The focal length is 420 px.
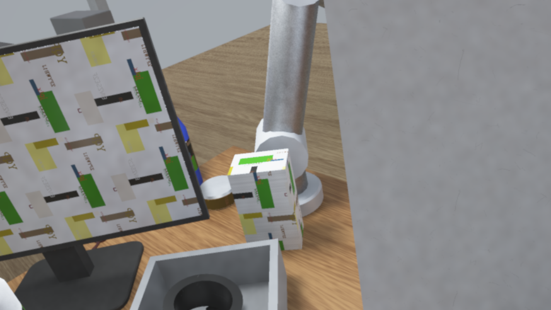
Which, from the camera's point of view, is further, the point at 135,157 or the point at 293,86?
the point at 293,86

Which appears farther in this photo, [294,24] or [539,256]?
[294,24]

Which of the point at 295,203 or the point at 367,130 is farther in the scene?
the point at 295,203

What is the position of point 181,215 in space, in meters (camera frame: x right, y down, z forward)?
(-0.152, 0.098, 0.682)

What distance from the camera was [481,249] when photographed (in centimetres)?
29.4

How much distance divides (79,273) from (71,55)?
0.390 metres

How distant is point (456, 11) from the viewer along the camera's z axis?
0.230m

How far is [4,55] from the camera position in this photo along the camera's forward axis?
54.4 centimetres

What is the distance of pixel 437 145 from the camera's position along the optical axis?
278mm

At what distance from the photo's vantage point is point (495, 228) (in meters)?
0.278

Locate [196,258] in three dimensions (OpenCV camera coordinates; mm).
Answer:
(-119, 155, 636)

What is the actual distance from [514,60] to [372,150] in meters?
0.120

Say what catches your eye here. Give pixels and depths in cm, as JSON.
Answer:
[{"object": "can", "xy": [217, 193], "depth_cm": 85.0}, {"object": "box", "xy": [267, 198], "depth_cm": 66.5}]

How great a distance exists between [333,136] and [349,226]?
223.6 centimetres

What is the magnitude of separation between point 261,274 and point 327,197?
0.237 metres

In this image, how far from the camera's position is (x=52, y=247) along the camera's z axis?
69.3 cm

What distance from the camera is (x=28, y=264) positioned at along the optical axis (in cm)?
231.5

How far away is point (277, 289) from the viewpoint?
544 millimetres
